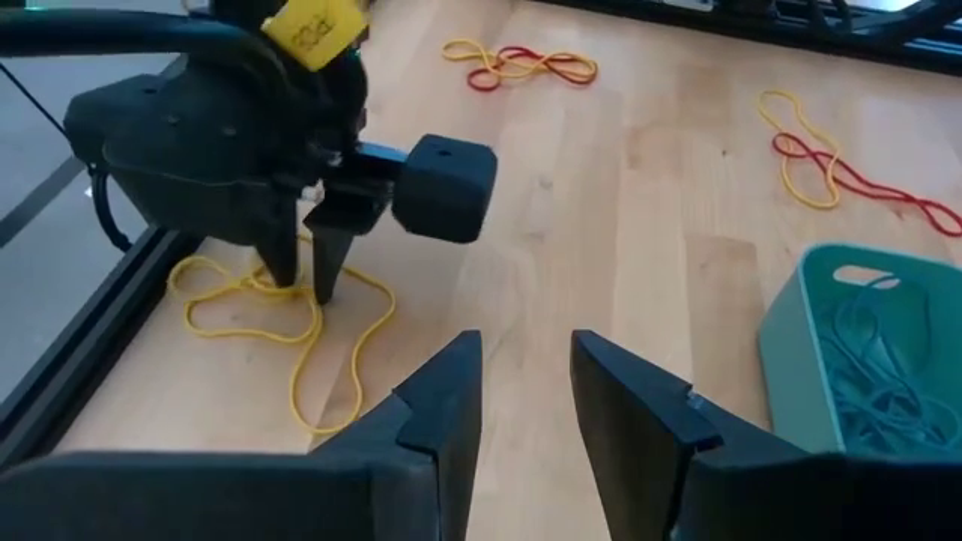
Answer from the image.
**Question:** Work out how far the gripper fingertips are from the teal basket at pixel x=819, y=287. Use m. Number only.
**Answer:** 0.238

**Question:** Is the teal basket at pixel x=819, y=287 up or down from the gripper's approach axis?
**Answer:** down

